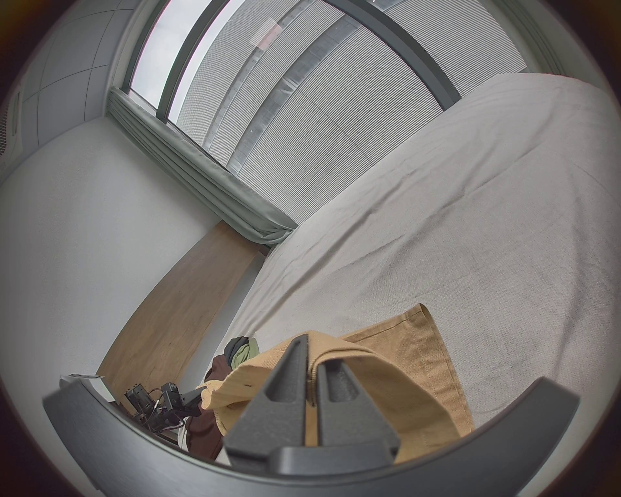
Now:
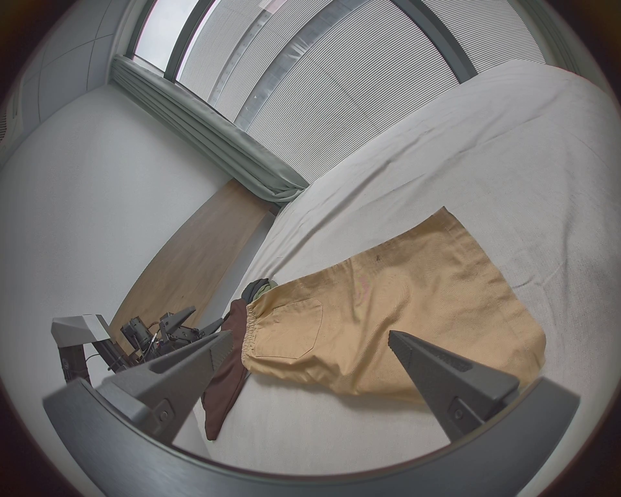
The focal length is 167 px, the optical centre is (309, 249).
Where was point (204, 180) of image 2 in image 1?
[194, 222]
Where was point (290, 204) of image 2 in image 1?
[278, 246]
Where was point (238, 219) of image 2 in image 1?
[227, 263]
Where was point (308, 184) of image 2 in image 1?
[296, 225]
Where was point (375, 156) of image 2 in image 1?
[357, 202]
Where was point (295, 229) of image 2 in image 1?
[278, 281]
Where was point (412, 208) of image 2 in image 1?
[387, 282]
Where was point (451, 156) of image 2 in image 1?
[435, 211]
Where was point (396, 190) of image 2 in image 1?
[372, 253]
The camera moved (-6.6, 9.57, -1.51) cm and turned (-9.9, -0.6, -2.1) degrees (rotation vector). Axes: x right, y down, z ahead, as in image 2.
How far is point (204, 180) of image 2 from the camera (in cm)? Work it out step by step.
Match in image 1: (194, 222)
Lens distortion: too large to triangulate
Depth by eye ~ 106.3 cm
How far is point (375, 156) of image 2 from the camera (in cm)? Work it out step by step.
Match in image 1: (357, 202)
Lens distortion: too large to triangulate
Depth by eye ~ 60.6 cm
